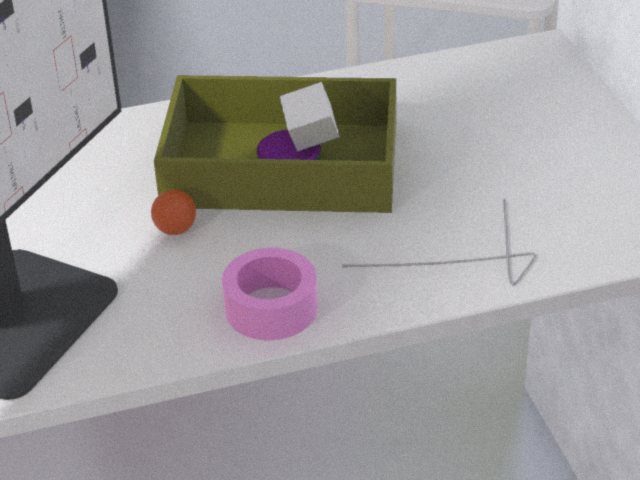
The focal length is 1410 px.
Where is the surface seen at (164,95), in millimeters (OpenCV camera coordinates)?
(-379, -352, 3450)

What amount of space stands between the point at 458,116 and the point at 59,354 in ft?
2.230

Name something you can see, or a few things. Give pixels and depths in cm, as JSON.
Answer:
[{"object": "box", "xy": [309, 116], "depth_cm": 182.2}]

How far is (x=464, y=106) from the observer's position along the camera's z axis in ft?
6.528

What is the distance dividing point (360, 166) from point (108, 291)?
13.68 inches

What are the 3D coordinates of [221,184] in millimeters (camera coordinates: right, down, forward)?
(-125, -70, 1796)

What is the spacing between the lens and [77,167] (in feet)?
6.241

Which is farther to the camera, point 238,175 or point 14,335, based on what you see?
point 238,175

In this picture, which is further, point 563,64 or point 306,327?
point 563,64

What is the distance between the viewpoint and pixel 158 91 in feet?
11.366

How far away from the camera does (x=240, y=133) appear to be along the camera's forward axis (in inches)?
76.70

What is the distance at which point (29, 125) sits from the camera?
1.574m

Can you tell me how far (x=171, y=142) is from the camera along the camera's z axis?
185.6 cm

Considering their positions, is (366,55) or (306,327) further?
(366,55)

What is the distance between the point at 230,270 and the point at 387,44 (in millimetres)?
1850

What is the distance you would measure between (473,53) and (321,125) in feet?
1.241

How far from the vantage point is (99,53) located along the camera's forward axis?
5.459 ft

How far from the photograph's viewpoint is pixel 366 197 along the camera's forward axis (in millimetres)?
1793
